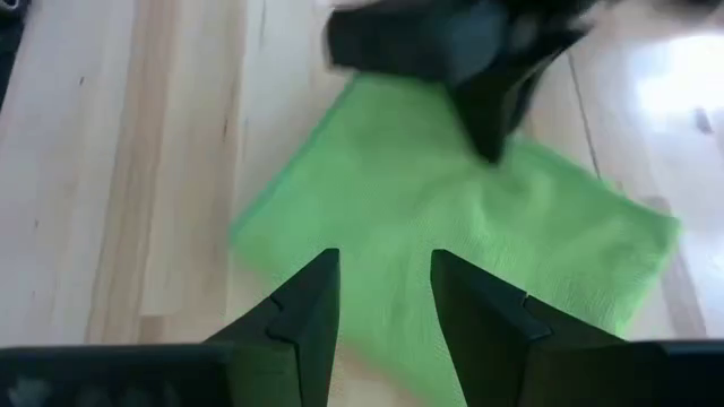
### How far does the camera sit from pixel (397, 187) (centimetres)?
Maybe 21.7 cm.

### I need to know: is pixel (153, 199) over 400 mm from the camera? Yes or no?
No.

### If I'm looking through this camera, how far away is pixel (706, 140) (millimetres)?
It's about 240 mm away.

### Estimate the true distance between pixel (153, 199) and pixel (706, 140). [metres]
Just about 0.349 m.

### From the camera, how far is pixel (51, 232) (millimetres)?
It's roughly 198 mm from the lens.

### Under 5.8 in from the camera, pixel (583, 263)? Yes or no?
No.

